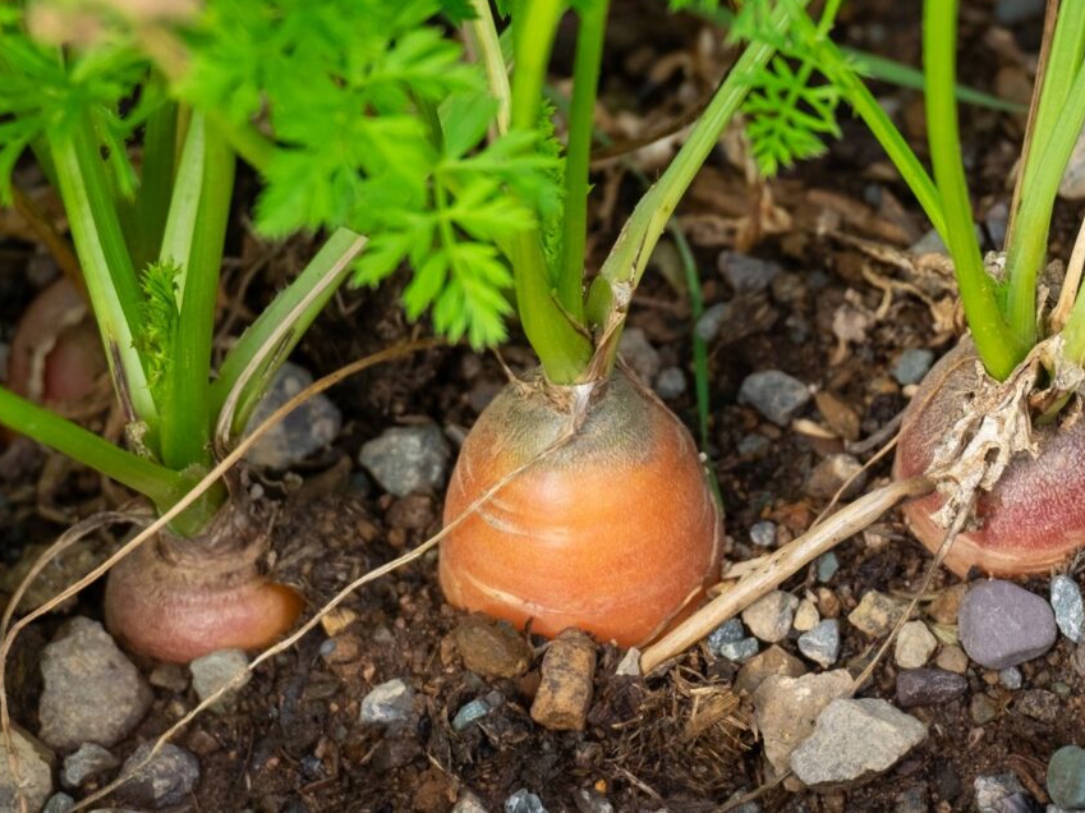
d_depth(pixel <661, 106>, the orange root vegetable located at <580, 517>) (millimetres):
107
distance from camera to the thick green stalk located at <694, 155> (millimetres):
325
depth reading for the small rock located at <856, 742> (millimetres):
327
